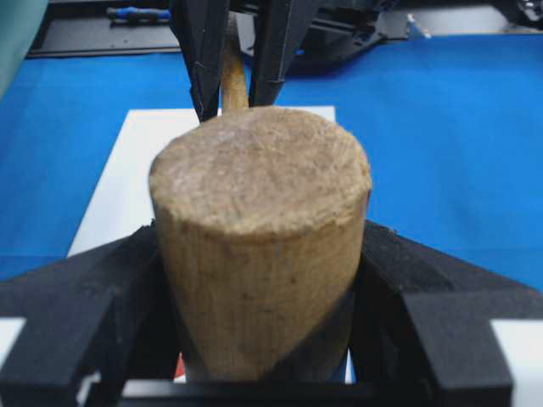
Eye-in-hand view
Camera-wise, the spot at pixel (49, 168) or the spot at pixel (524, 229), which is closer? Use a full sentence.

Of the two, the spot at pixel (49, 168) and the spot at pixel (524, 229), the one nearest the camera is the spot at pixel (524, 229).

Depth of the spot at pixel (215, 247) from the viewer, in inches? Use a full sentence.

The camera depth at the spot at pixel (215, 247) is 3.1 inches.

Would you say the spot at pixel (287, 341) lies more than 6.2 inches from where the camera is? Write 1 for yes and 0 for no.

0

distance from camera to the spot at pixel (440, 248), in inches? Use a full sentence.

From the viewpoint of this photo, the spot at pixel (440, 248) is 17.0 inches away.

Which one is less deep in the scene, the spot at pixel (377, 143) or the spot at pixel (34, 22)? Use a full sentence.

In this photo, of the spot at pixel (377, 143) and the spot at pixel (34, 22), the one closer to the camera is the spot at pixel (377, 143).

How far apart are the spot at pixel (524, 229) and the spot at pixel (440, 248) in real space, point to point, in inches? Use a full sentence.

The 3D distance between the spot at pixel (524, 229) and the spot at pixel (440, 248) comes to 2.9 inches.

